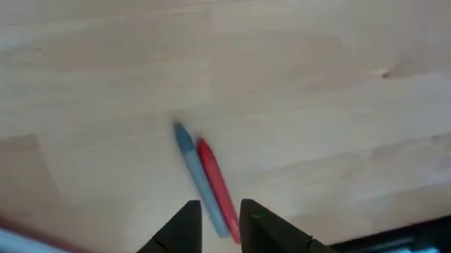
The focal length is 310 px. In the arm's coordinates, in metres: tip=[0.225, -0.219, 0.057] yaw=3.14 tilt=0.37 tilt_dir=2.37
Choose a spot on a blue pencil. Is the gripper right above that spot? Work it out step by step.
Blue pencil: pixel (183, 139)
Where the gripper would land: (174, 130)
Error right in the picture ≈ 0.004 m
Error up in the picture ≈ -0.005 m
Picture right, in the arm's axes = (cos(yaw), sin(yaw)) = (cos(3.14), sin(3.14)) = (-1.000, 0.002)
Picture up, in the arm's axes = (-sin(yaw), cos(yaw)) = (-0.002, -1.000)
Move = error right · picture right + error up · picture up = 0.004 · (-1.000, 0.002) + (-0.005) · (-0.002, -1.000) = (-0.004, 0.005) m
Goal = tip + move = (0.225, -0.219) + (-0.004, 0.005) = (0.221, -0.214) m
Length of the move = √((-0.004)² + 0.005²) = 0.006 m
Lined up (within 0.02 m)? 0.006 < 0.02, so yes
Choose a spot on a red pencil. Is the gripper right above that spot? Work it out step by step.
Red pencil: pixel (205, 151)
Where the gripper would land: (174, 130)
Error right in the picture ≈ 0.016 m
Error up in the picture ≈ -0.014 m
Picture right, in the arm's axes = (cos(yaw), sin(yaw)) = (cos(3.14), sin(3.14)) = (-1.000, 0.002)
Picture up, in the arm's axes = (-sin(yaw), cos(yaw)) = (-0.002, -1.000)
Move = error right · picture right + error up · picture up = 0.016 · (-1.000, 0.002) + (-0.014) · (-0.002, -1.000) = (-0.016, 0.014) m
Goal = tip + move = (0.225, -0.219) + (-0.016, 0.014) = (0.209, -0.205) m
Length of the move = √((-0.016)² + 0.014²) = 0.021 m
Lined up (within 0.02 m)? 0.021 ≥ 0.02, so no
